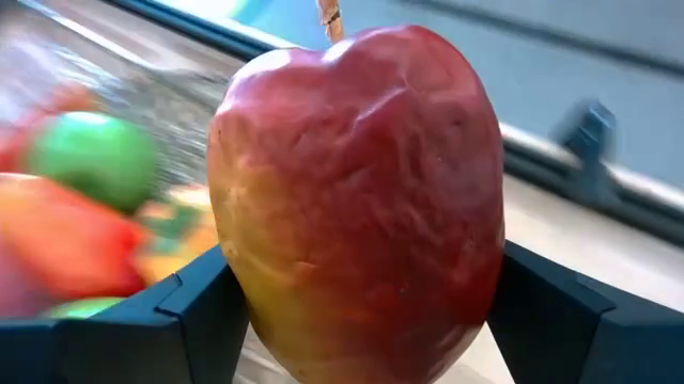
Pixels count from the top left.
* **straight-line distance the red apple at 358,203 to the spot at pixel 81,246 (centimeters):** 22
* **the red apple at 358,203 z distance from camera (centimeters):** 6
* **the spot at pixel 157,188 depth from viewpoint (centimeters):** 28
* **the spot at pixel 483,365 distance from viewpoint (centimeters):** 22
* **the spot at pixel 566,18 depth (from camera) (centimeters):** 112
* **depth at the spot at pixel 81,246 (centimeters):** 21
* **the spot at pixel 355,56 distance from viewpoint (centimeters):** 7
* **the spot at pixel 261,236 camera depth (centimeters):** 7
